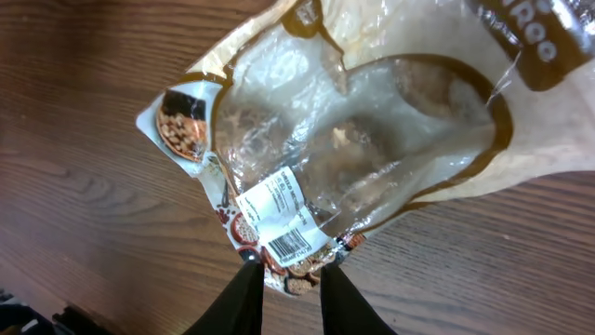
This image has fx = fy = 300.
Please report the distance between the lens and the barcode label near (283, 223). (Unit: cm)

15.5

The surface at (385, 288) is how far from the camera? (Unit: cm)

18.1

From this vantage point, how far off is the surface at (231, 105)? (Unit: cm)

18.5

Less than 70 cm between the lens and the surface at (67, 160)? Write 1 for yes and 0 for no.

1

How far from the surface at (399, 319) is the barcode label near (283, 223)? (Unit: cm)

9.8

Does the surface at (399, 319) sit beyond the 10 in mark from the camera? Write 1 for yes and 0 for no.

0

